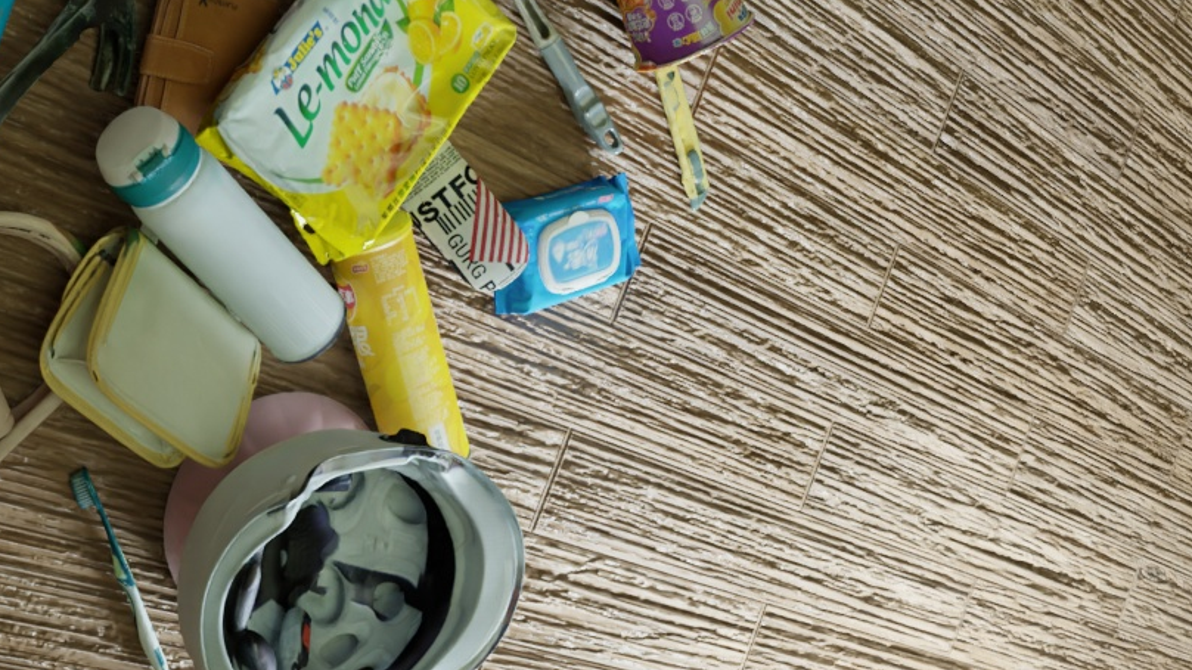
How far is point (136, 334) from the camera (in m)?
0.930
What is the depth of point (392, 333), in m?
1.034
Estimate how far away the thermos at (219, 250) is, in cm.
93.7
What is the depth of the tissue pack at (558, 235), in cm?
115.8
